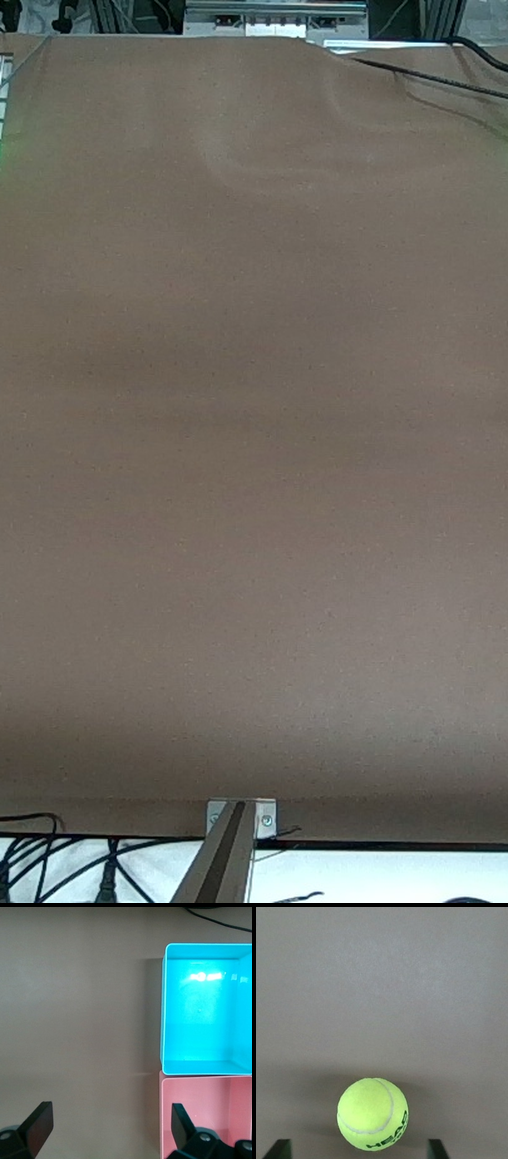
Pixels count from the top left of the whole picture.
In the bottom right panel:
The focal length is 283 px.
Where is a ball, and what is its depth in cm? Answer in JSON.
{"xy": [372, 1114], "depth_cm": 24.3}
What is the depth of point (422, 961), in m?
0.281
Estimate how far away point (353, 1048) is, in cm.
29.0
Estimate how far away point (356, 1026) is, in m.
0.288
